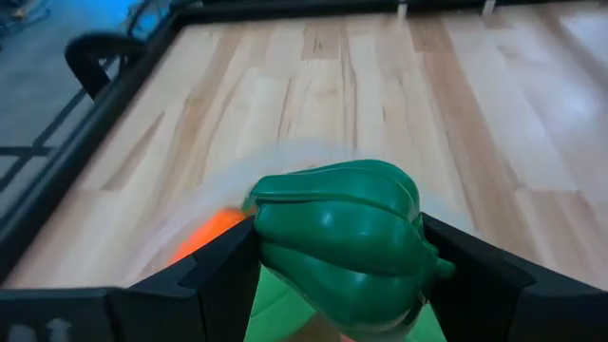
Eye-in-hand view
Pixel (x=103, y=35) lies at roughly 34.8 centimeters from the camera.
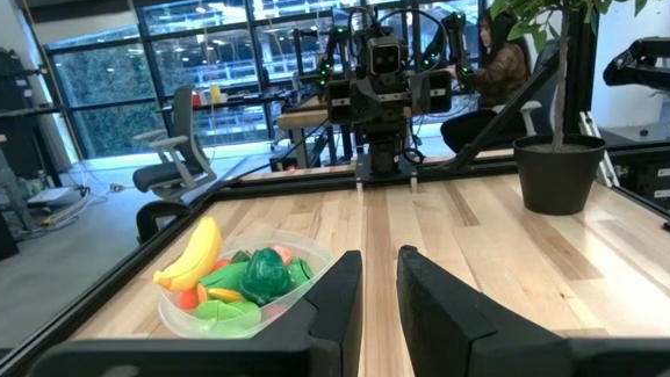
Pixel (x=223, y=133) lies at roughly 449.9 centimeters from the camera.
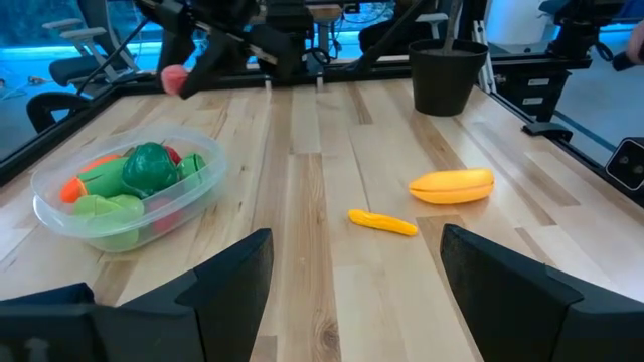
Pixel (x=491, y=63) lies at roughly 70.9 centimeters from the camera.
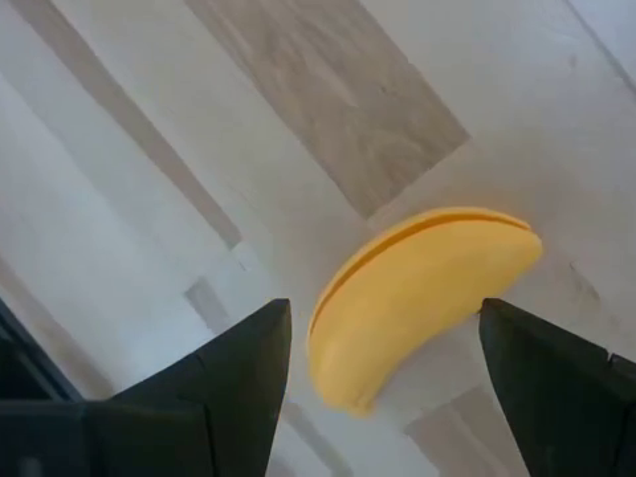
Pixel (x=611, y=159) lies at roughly 12.3 centimeters from the camera.
